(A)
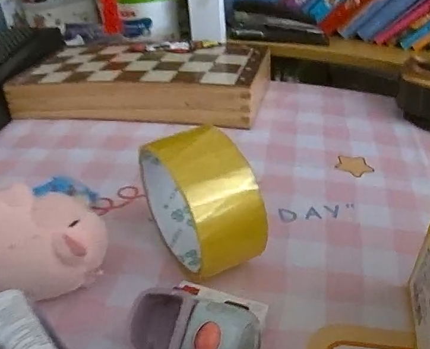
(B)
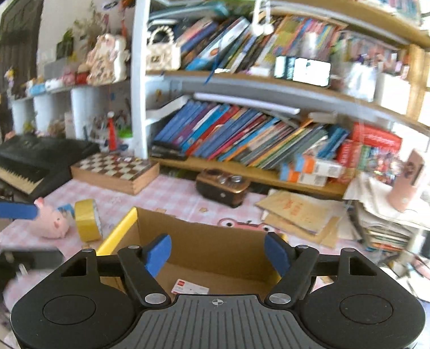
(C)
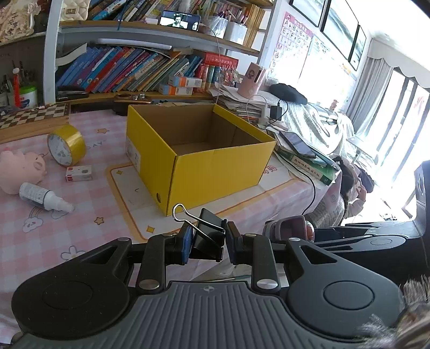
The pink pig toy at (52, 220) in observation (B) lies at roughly 0.35 m from the camera.
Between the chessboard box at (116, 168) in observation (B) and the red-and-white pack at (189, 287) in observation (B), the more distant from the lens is the chessboard box.
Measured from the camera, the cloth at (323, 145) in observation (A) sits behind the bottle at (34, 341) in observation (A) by 0.22 m.
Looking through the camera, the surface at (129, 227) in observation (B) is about 0.30 m away.
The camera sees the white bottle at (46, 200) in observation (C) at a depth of 0.24 m.
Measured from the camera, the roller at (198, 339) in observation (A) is 0.18 m away.
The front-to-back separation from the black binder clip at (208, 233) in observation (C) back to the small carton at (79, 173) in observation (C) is 0.19 m.
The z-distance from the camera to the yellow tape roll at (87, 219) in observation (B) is 0.35 m.
